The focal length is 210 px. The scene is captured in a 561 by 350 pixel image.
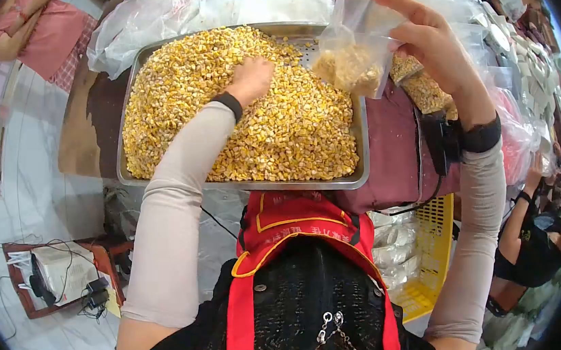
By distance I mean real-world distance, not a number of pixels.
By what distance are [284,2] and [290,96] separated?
30.0 centimetres

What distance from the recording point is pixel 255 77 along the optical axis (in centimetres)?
34.0

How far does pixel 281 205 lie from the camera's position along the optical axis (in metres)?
0.480

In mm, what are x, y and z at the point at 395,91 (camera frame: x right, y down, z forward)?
(291, -204, 433)

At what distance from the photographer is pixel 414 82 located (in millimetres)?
387

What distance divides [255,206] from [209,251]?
2.563ft

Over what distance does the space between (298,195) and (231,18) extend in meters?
0.492

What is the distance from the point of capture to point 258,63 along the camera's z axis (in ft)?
1.211

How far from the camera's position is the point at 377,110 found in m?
0.434

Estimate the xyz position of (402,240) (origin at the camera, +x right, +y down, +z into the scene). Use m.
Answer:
(0.637, 0.348, 0.918)

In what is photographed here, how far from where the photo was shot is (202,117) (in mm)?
252

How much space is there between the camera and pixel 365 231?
435mm

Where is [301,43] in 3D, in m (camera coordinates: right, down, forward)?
(0.056, -0.324, 0.441)

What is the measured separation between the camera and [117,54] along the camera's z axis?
377 mm

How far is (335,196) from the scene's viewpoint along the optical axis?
453 millimetres
